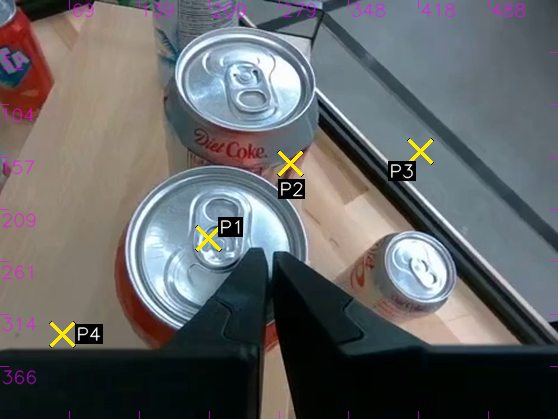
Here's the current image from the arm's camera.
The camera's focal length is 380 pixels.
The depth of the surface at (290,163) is 0.151 m.
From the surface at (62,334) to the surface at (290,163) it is 0.159 m.
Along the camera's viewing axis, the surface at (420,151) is 1.631 m out.
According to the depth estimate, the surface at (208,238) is 0.111 m from the camera.
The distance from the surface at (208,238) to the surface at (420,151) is 1.654 m.
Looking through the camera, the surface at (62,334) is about 0.198 m away.
